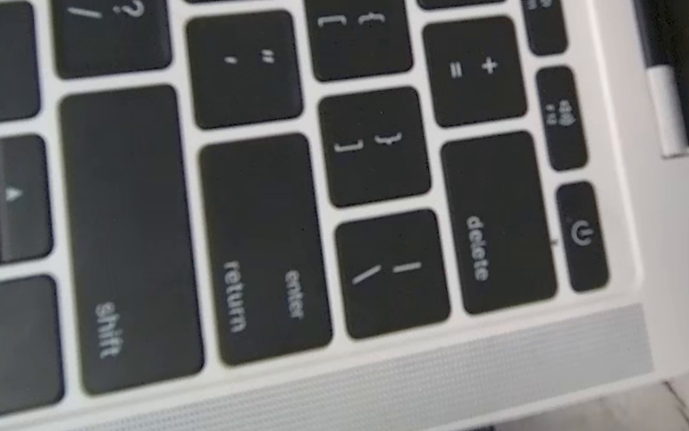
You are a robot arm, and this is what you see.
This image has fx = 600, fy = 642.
[INFO] the point at (663, 177) depth (from camera): 9.7 cm
[INFO] the point at (570, 163) z distance from camera: 9.6 cm
[INFO] sensor-to-point at (450, 116) distance: 9.5 cm
[INFO] the point at (37, 4) z distance from camera: 9.2 cm
[INFO] the point at (246, 59) z distance from camera: 9.4 cm
